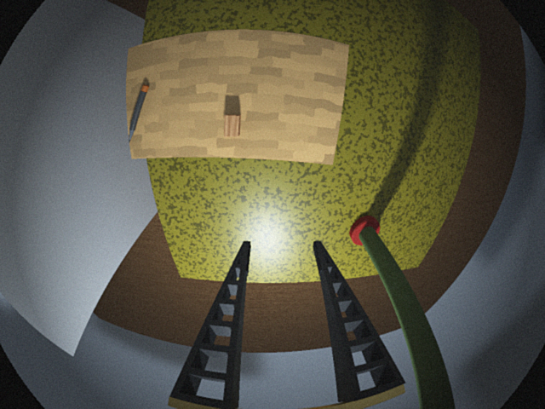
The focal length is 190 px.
Of the marker located at (138, 110) and pixel (410, 129), the one with the larger depth is pixel (410, 129).
Of the block located at (232, 125) and pixel (306, 191), the one with the larger depth is pixel (306, 191).
Of pixel (240, 229) and pixel (201, 291), the one with the larger depth is pixel (201, 291).
Of pixel (301, 204) and pixel (180, 72), the one with the larger depth is pixel (301, 204).
Straight-line distance, the marker located at (138, 110) to pixel (201, 291): 2206 millimeters.
Measured in 3D, the distance from the block located at (232, 125) to pixel (180, 72) is 163 millimeters.
